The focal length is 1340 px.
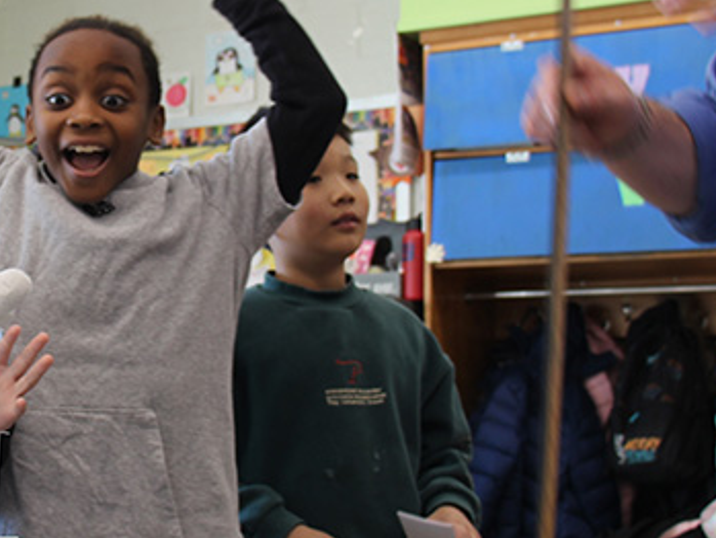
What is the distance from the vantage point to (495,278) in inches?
187

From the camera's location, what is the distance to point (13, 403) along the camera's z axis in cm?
125

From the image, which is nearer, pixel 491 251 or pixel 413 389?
pixel 413 389

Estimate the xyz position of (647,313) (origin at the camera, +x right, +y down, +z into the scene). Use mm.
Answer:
(938, 140, 4562)

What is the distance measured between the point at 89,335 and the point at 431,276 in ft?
9.66

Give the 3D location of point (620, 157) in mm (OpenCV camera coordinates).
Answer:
(272, -118, 1439)

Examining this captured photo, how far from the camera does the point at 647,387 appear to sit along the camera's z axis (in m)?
4.42

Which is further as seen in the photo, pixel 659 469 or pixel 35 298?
pixel 659 469

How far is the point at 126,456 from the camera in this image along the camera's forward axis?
1.55 meters

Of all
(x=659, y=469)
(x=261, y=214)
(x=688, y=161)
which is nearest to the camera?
(x=688, y=161)

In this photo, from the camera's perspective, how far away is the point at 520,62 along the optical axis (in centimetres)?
432

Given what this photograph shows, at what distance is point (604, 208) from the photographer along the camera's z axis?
13.8 ft

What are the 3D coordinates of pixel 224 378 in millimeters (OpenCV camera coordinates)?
(-170, 140, 1711)

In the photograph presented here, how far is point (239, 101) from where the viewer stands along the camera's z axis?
18.1ft

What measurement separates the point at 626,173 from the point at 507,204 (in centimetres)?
288

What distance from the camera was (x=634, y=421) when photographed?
438 centimetres

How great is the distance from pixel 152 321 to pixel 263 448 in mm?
650

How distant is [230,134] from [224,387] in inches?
153

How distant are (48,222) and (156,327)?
0.64 feet

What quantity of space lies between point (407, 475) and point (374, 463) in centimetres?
7

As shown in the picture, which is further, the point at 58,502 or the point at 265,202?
the point at 265,202

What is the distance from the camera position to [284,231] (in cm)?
239

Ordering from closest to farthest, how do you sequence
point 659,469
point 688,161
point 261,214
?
point 688,161 → point 261,214 → point 659,469
